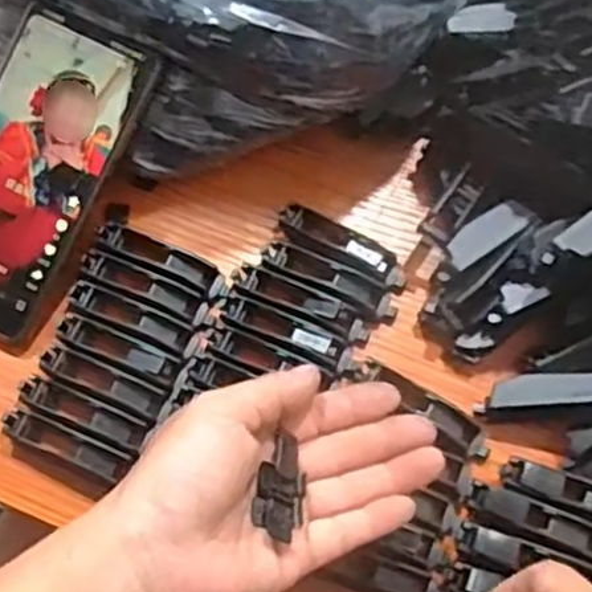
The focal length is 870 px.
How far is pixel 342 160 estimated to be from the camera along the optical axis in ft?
1.682

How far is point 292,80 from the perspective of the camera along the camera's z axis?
0.439 metres

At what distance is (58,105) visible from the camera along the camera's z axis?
1.447 feet

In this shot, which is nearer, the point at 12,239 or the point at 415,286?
the point at 12,239

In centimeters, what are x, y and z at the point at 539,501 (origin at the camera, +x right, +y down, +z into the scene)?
(11.4, 9.8, 42.6)

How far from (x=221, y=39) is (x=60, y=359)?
0.177 metres

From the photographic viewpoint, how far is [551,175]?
1.480 ft

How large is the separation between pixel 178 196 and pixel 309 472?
195 mm

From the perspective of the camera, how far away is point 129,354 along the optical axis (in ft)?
1.426

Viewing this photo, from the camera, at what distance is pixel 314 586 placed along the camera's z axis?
1.409 feet

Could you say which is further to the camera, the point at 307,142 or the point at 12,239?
the point at 307,142

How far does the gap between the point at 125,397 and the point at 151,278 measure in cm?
6.7

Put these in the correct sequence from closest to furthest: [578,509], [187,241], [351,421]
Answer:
[351,421] → [578,509] → [187,241]

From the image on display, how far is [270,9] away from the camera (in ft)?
1.374

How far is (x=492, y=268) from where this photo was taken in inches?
17.80

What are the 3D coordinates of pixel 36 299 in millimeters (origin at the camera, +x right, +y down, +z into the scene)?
(-134, 2, 437)

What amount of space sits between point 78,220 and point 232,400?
15.3cm

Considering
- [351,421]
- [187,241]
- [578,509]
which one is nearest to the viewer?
[351,421]

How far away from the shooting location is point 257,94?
455mm

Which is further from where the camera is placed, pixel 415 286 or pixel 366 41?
pixel 415 286

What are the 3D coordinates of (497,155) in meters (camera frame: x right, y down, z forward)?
(0.101, -0.072, 0.466)

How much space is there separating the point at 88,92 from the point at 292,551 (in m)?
0.251

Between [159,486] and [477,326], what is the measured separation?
0.207 metres
